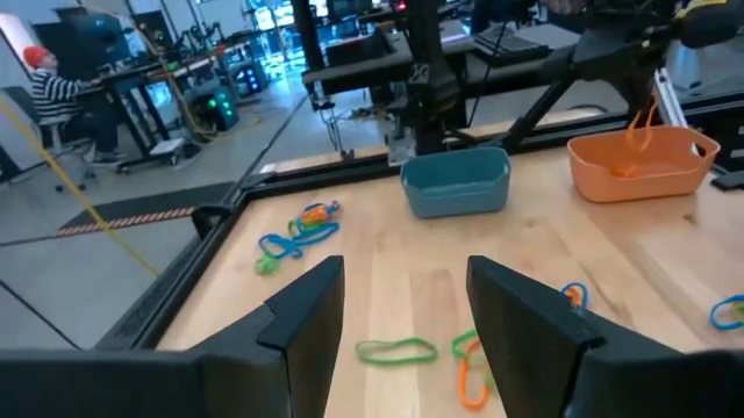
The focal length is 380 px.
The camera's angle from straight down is 60°.
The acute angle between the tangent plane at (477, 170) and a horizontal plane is 80°.
